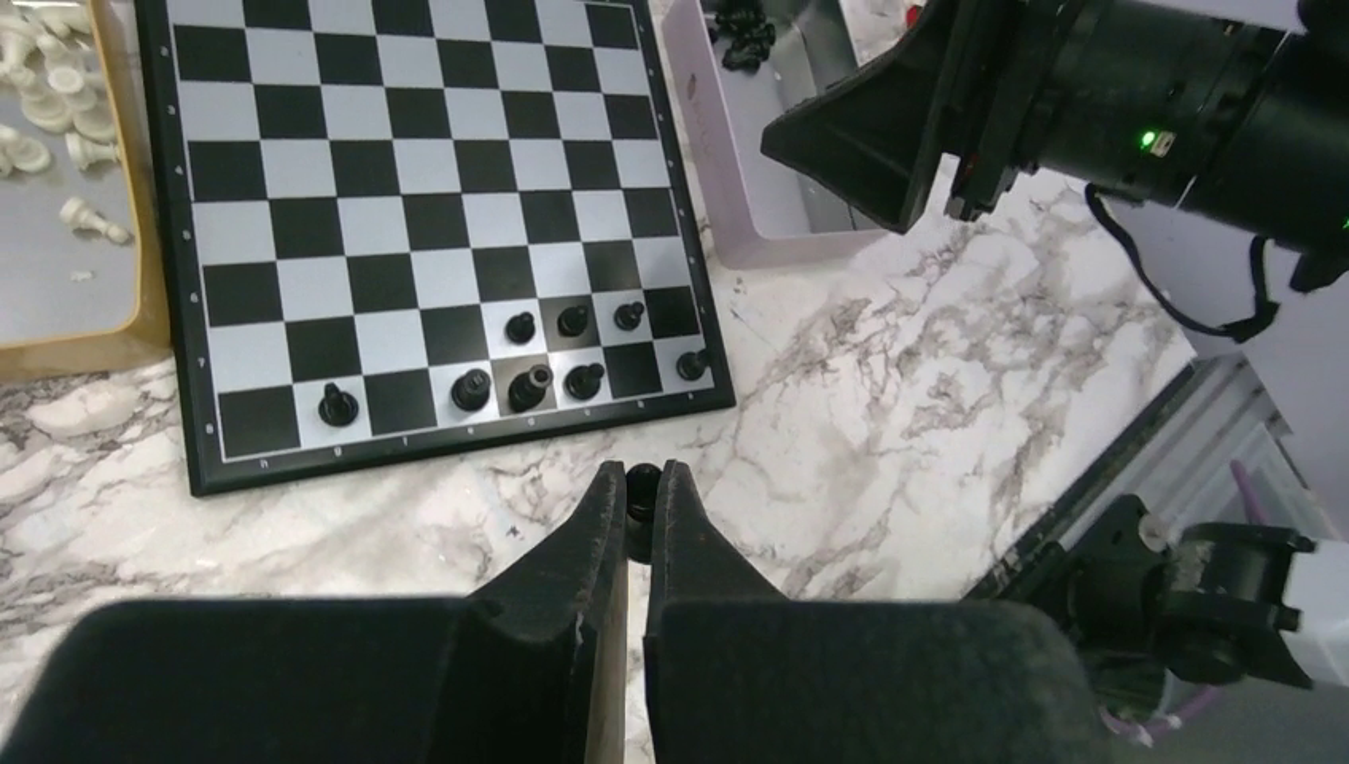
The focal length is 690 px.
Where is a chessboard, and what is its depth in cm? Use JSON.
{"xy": [438, 269], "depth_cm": 36.8}
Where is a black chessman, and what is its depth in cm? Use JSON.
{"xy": [339, 406], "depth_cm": 32.3}
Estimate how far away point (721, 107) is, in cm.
42.0
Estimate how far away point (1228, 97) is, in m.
0.204
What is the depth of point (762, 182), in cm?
47.5
